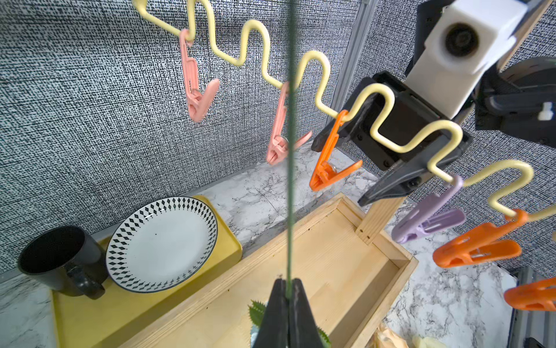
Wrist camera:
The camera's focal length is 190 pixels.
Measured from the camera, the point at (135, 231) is 41.8 centimeters away.
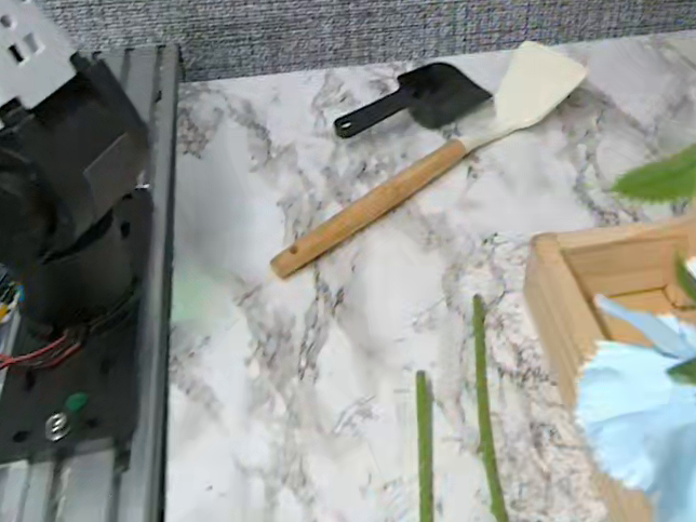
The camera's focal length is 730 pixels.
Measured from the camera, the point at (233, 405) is 44.7 centimeters away.
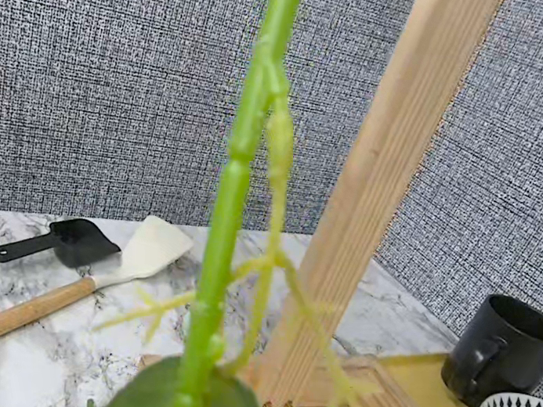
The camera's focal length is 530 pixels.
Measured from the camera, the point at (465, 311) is 79.8 centimeters away.
